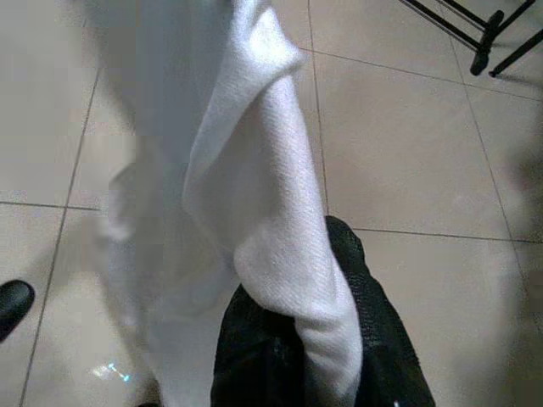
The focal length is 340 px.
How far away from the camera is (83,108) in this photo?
0.732 meters

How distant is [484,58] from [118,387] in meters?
1.454

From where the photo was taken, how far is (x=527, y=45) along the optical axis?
117.0cm

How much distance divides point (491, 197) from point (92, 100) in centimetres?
105.7

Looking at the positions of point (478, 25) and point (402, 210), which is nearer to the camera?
point (402, 210)

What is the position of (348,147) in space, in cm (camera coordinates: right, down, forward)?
(20.4, -14.0, 89.4)

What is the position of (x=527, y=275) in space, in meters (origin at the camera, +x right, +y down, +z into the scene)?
(0.677, 0.199, 0.895)

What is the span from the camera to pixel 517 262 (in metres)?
0.901

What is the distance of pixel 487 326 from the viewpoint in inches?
32.62

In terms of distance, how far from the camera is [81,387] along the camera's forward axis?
566 mm

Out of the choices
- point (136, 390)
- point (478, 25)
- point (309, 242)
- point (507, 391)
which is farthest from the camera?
point (478, 25)

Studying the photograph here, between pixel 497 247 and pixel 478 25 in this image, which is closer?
pixel 497 247

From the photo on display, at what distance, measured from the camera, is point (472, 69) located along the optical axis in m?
1.188

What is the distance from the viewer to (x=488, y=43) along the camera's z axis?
122.0 cm

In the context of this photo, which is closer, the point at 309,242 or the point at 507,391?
the point at 309,242

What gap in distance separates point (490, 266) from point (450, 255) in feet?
0.404

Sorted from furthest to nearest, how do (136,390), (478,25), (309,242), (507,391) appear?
(478,25), (507,391), (136,390), (309,242)

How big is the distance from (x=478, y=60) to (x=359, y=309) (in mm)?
1441

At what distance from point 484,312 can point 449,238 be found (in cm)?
19.4

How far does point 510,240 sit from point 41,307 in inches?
43.35

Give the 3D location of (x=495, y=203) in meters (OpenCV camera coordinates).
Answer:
(0.635, 0.009, 0.955)

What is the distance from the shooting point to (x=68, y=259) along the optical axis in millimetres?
629

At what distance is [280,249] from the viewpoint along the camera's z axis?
59mm
